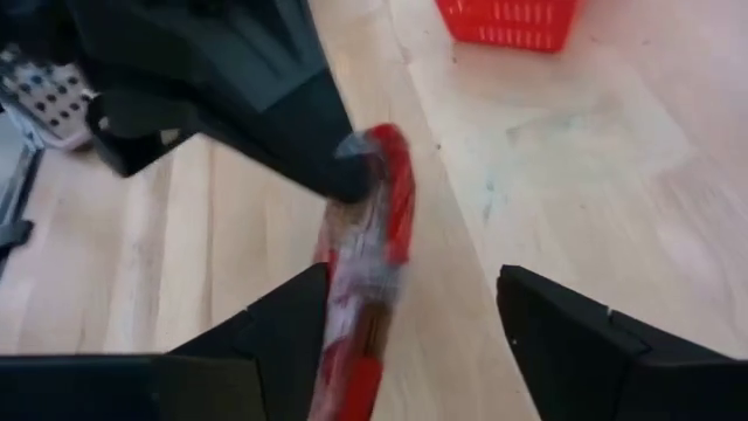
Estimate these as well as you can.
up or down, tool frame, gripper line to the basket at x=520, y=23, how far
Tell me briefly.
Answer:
Around 0.087 m up, I think.
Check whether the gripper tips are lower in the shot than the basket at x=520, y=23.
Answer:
Yes.
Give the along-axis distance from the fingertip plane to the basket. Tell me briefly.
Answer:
Close to 0.202 m.
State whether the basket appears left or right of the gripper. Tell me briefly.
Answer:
Right.
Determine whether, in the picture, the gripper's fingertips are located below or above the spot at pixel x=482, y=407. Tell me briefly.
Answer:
In the picture, the gripper's fingertips are above the spot at pixel x=482, y=407.
